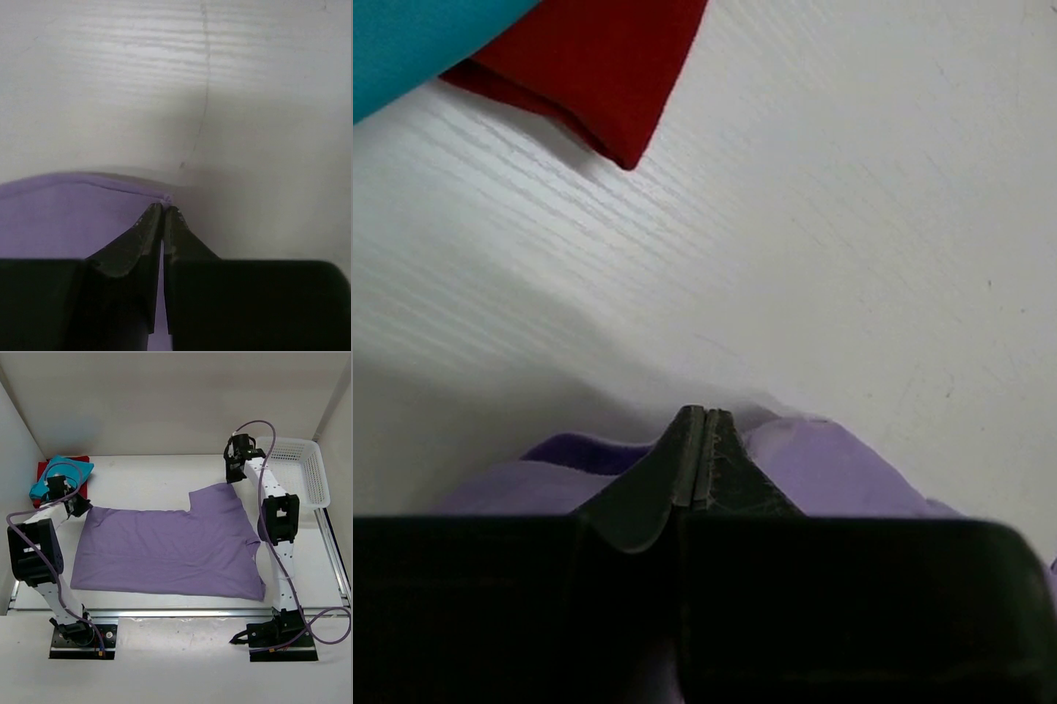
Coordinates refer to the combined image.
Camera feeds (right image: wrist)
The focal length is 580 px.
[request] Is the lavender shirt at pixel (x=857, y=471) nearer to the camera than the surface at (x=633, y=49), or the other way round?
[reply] surface at (x=633, y=49)
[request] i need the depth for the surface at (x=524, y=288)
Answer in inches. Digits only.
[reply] 6.9
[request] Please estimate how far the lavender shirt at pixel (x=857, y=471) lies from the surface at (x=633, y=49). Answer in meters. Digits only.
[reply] 0.197
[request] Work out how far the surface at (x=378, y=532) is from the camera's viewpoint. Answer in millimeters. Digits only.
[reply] 35
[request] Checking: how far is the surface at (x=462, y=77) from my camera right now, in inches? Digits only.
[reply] 5.9
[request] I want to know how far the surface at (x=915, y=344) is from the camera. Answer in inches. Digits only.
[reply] 10.6
